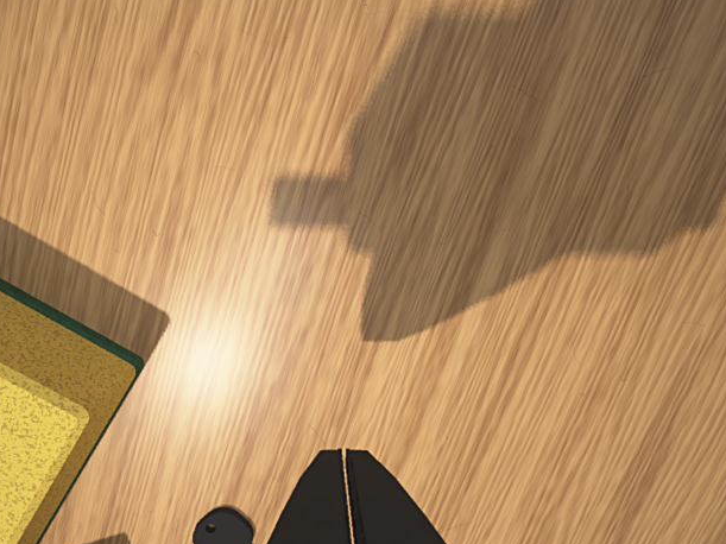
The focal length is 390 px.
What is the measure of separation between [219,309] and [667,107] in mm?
165

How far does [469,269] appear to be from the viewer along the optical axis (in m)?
0.141

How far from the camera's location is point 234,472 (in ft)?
0.465

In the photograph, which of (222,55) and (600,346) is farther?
(600,346)

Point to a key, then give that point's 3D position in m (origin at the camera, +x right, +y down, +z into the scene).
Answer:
(225, 535), at (-0.054, 0.101, 0.143)

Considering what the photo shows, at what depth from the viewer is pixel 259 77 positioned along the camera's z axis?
0.120 metres

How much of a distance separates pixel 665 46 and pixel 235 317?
0.548 ft

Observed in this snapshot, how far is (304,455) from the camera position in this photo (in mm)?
145

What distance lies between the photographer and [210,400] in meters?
0.136

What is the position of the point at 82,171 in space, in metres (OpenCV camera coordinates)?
(-0.093, -0.033, 0.117)

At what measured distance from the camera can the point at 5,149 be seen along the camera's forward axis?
0.368 ft

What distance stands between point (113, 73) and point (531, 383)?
17.9cm

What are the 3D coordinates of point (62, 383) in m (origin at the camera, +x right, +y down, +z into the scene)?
(-0.083, 0.031, 0.097)

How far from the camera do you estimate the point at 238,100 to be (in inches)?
4.74

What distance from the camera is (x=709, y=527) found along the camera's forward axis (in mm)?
174

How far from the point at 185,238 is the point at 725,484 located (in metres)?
0.228
